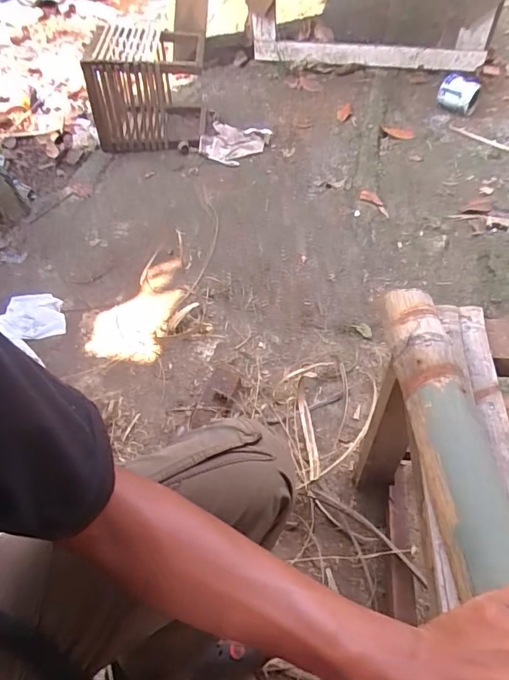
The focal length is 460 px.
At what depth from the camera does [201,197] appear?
1456 millimetres

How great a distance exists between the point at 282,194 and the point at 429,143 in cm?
58.7

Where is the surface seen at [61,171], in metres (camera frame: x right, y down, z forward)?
(-0.668, -0.582, 1.585)

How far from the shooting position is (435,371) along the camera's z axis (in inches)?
17.15

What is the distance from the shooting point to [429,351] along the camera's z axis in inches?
17.62

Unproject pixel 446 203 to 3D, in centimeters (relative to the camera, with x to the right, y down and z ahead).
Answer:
(56.1, -39.8, 133.5)

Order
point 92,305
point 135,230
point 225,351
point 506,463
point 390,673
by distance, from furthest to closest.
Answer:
point 135,230 > point 92,305 > point 225,351 > point 506,463 > point 390,673

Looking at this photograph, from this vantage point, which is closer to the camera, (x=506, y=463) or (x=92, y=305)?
(x=506, y=463)

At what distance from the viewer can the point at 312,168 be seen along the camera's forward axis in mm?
1513

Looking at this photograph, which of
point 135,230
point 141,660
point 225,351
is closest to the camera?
point 141,660

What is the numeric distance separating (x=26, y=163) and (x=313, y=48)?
1239 mm

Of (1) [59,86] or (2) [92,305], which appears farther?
(1) [59,86]

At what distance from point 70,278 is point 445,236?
1.034 m

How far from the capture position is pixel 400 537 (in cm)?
74.4

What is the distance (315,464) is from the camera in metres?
0.815

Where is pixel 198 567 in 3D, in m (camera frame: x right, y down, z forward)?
(-0.039, 0.158, 0.318)

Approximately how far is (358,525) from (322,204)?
37.44 inches

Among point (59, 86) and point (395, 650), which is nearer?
point (395, 650)

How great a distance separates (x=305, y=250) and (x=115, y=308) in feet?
1.809

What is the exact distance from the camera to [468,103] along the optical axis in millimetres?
1705

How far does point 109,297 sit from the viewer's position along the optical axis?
46.79 inches

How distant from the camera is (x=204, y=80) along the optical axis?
6.414 ft

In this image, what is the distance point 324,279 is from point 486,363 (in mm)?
757
